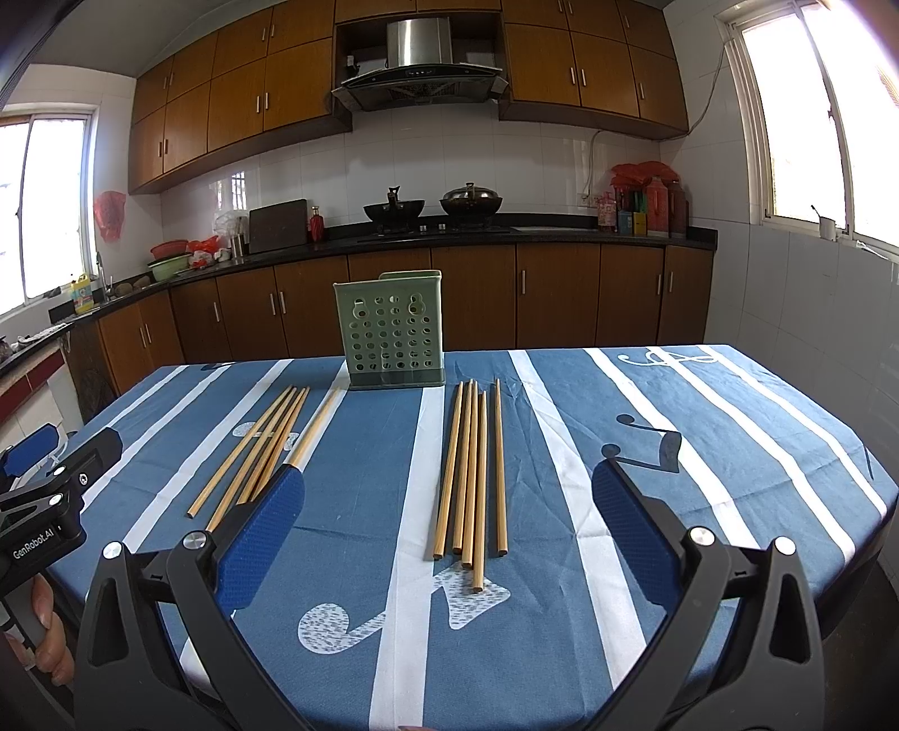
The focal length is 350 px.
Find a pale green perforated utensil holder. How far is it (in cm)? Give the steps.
Position in the image: (391, 333)
Opposite edges: (342, 332), (441, 327)
Size in the image = √((441 - 342)² + (332 - 327)²) = 99 px
Actual size ≈ 12.8 cm
Distance from the camera = focal length × actual size / size in the image = 350 × 12.8 / 99 = 45.3 cm
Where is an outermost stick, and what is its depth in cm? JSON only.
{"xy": [235, 452], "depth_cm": 32.1}
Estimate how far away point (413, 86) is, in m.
1.369
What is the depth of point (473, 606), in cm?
18.1
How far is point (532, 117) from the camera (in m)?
1.618
